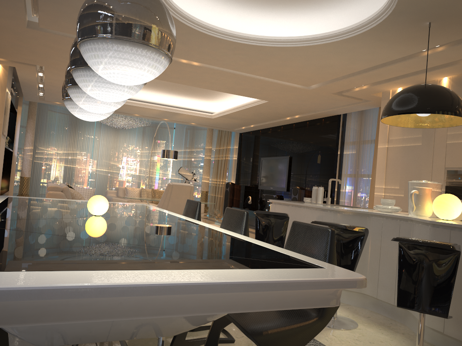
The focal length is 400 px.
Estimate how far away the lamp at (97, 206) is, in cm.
244.1
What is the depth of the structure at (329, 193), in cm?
464.5
